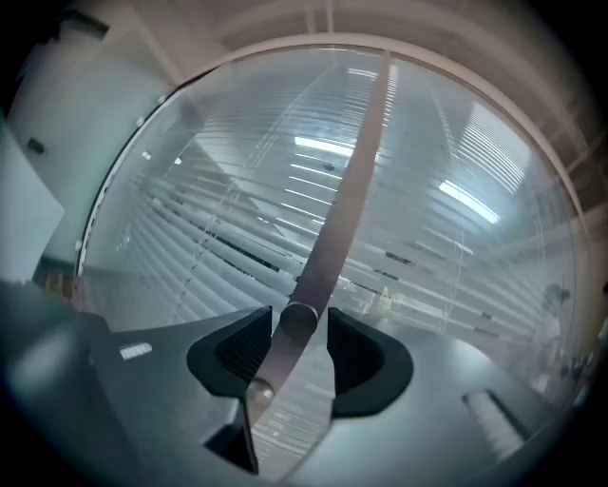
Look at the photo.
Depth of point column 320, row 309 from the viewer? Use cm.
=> 10.3 cm
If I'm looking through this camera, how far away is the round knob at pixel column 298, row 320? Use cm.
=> 9.8 cm
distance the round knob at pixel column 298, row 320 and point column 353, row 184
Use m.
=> 0.122 m
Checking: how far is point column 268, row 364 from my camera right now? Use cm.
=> 9.5 cm
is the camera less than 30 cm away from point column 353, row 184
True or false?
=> true
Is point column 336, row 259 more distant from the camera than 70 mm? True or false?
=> true
